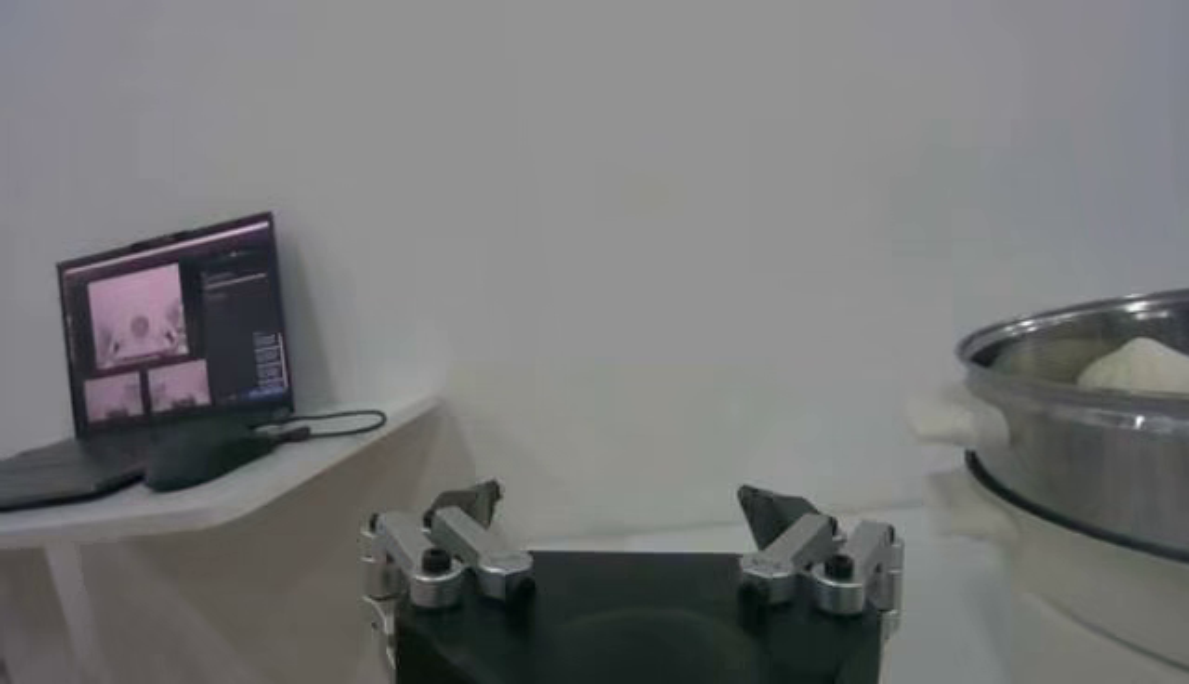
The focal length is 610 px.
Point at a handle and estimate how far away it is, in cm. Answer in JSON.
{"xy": [955, 419], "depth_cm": 34.9}
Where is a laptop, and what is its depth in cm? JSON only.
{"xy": [171, 300], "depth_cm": 80.6}
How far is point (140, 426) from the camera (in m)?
0.817
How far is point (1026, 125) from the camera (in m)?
0.600
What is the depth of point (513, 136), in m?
0.714
